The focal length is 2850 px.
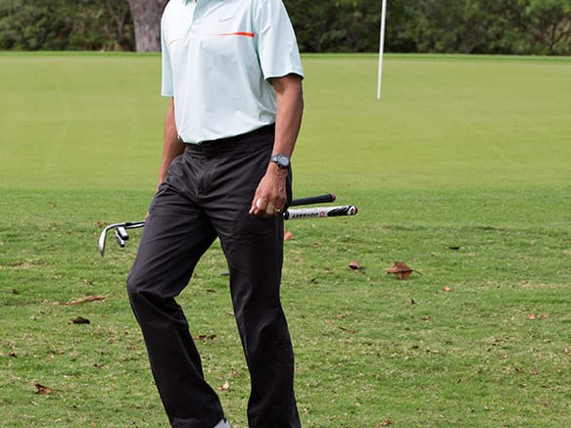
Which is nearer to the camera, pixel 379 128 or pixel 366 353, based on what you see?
pixel 366 353

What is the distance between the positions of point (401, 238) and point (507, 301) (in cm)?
251

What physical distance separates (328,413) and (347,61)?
1197 inches

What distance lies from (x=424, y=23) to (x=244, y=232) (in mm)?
48469

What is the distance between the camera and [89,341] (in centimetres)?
1114

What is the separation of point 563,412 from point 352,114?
53.7 feet

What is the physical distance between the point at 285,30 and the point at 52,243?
6.73 meters

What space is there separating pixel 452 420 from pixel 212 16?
1.88 metres

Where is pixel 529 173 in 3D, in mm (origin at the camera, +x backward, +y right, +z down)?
(-19637, 1685, -277)

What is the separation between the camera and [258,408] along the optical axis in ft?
27.2

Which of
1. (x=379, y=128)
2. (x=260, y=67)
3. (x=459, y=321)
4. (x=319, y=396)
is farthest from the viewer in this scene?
(x=379, y=128)

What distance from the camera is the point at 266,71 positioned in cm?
800

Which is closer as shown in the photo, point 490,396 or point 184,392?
point 184,392

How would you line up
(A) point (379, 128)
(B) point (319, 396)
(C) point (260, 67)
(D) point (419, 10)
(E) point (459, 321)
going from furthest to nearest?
(D) point (419, 10) → (A) point (379, 128) → (E) point (459, 321) → (B) point (319, 396) → (C) point (260, 67)

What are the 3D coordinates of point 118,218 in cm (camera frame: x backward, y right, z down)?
(-1567, -92, 3)

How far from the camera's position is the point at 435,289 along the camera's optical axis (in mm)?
13123

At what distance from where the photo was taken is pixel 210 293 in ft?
42.4

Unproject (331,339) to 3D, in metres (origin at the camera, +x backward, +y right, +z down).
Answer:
(-11.31, 0.18, 0.50)

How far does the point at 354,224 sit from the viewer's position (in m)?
15.9

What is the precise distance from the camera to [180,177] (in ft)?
27.5

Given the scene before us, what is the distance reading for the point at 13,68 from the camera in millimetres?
33614

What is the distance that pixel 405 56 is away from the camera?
145ft

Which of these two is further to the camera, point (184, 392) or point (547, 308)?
point (547, 308)
